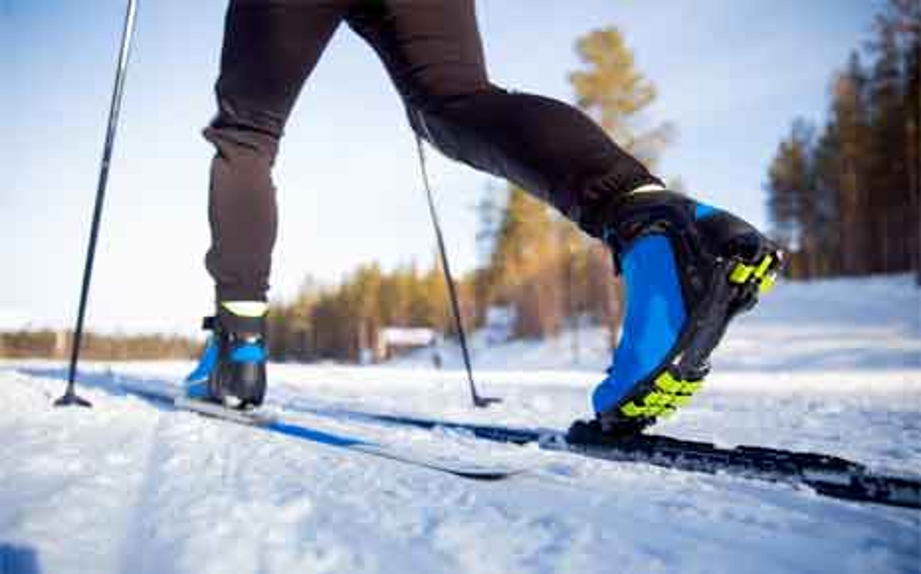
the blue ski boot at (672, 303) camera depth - 0.67 metres
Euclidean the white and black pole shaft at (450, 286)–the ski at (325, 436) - 0.76 metres
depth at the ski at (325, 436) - 0.83 metres
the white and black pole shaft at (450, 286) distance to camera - 1.55 metres
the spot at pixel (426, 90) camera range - 0.88 metres
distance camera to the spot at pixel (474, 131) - 0.81 metres
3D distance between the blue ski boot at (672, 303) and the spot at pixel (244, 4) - 0.72 metres
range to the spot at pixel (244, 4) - 0.93 metres
